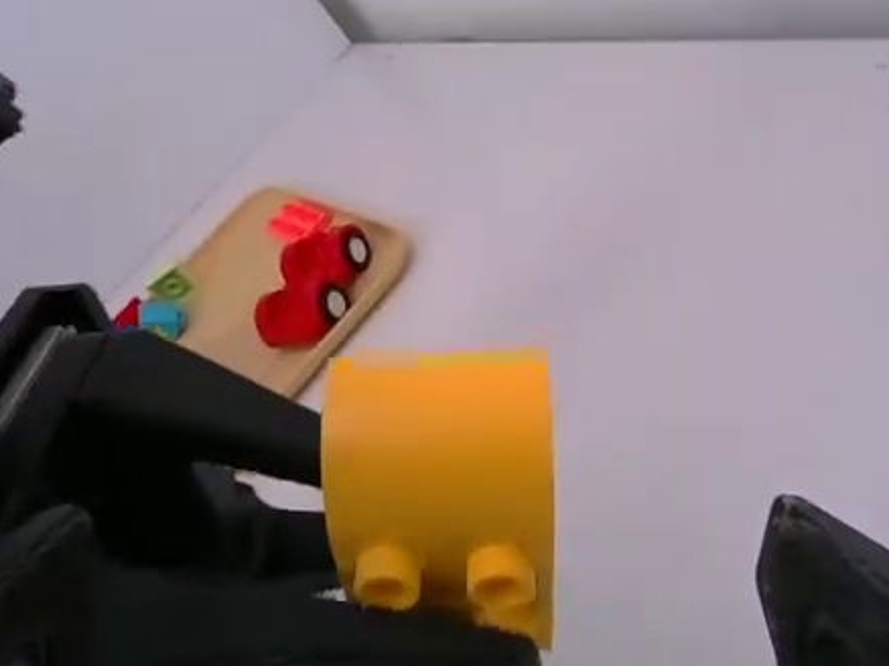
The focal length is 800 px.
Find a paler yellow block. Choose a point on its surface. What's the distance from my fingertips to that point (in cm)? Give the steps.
Where the fingertips would meet: pixel (426, 545), depth ≈ 9.5 cm
Paler yellow block: pixel (439, 441), depth ≈ 10.9 cm
Forward = object depth - fingertip depth = 10.9 - 9.5 = 1.4 cm
Right of the fingertips ≈ 0.2 cm
Down from the fingertips ≈ -0.9 cm
Straight-line distance = √(forward² + right² + down²) = √(1.4² + 0.2² + (-0.9)²) = 1.7 cm
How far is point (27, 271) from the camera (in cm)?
73.5
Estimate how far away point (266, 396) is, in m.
0.14
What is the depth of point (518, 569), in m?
0.11
